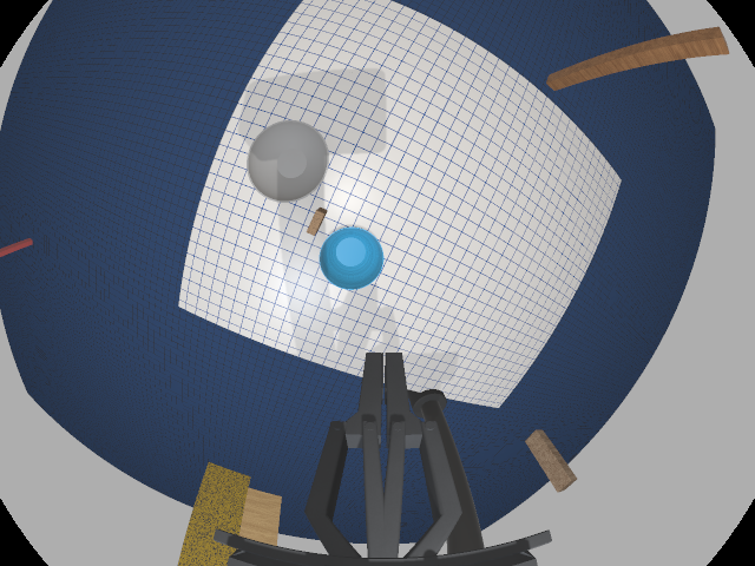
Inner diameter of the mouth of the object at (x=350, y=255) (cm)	10.4
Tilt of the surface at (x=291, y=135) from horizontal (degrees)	43
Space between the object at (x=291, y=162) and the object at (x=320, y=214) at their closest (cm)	2.6
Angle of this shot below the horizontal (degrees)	69
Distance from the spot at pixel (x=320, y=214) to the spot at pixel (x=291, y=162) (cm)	12.7
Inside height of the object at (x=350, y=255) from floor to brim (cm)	5.3
